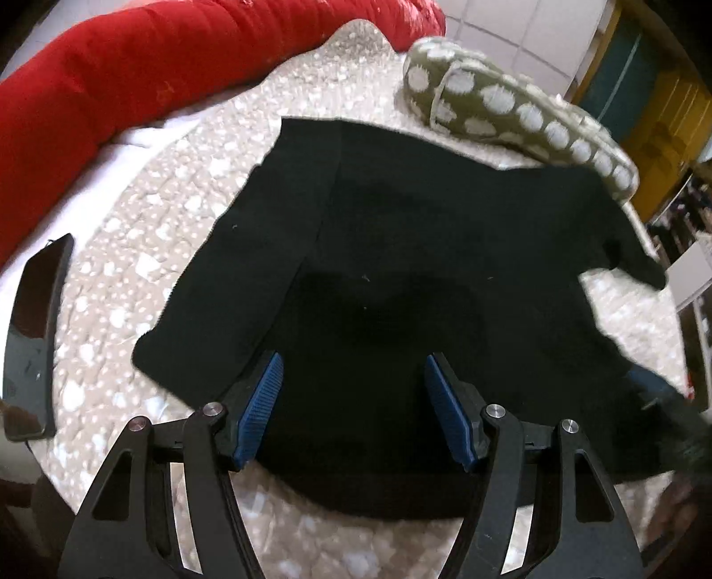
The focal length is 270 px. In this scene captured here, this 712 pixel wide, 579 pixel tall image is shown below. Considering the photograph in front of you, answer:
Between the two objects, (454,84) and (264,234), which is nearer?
(264,234)

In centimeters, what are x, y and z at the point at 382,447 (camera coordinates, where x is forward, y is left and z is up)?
(10.5, -1.3, -6.8)

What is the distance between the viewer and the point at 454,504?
94 millimetres

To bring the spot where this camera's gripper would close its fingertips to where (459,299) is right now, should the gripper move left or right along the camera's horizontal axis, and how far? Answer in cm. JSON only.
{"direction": "right", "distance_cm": 6.1}

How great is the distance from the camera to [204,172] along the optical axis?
0.586ft

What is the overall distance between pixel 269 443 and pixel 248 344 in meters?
0.047

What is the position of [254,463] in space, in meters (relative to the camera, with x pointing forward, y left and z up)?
(0.098, 0.043, -0.076)

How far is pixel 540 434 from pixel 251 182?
21.2 centimetres

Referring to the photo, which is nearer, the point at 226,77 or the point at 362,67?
the point at 226,77

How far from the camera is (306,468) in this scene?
98 mm

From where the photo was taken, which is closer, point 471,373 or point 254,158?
point 471,373

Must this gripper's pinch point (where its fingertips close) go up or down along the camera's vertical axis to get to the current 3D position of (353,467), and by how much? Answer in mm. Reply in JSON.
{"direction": "down", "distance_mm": 41}

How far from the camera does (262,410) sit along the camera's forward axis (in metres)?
0.086

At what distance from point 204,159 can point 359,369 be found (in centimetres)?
20.2

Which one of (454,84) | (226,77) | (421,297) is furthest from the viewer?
(226,77)

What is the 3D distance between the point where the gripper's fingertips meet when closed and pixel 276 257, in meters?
0.068

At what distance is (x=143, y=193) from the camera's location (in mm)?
160

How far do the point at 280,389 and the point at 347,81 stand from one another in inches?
16.81

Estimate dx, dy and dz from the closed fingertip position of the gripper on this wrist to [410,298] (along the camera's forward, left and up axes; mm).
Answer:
(13, -31, 31)

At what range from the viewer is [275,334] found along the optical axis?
12.5 cm

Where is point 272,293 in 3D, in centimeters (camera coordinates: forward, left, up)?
(13.4, 4.0, -0.1)

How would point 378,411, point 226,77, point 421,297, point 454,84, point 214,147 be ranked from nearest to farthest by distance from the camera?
point 378,411 < point 421,297 < point 214,147 < point 454,84 < point 226,77

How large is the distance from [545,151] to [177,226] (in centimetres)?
41.6

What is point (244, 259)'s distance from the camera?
0.464ft

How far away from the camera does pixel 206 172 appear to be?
0.587 ft

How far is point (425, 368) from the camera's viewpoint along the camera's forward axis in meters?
0.116

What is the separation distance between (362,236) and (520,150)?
0.316 m
